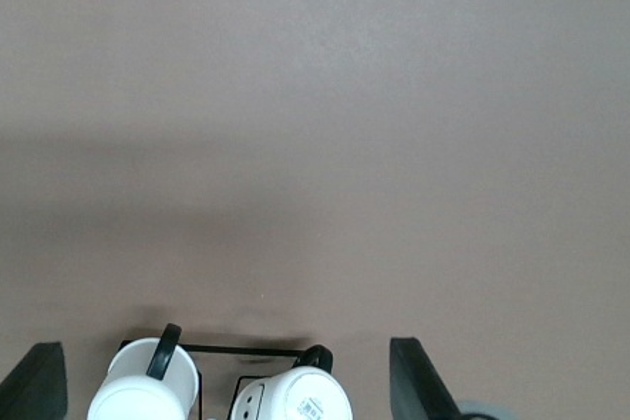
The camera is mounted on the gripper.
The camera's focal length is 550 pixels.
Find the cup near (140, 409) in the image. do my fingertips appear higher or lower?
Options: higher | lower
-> higher
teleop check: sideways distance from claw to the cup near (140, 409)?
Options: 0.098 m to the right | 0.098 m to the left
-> 0.098 m to the left
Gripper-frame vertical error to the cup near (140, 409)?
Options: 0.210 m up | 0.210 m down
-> 0.210 m down
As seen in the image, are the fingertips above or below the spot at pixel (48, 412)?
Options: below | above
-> above
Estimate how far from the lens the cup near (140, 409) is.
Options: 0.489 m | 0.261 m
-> 0.489 m
